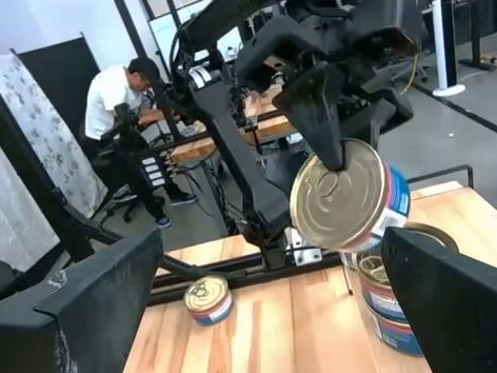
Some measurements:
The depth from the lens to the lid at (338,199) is 9.9in.
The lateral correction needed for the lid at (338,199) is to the right.
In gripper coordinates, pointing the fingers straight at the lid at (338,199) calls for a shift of 2.3in to the right and 1.6in down.
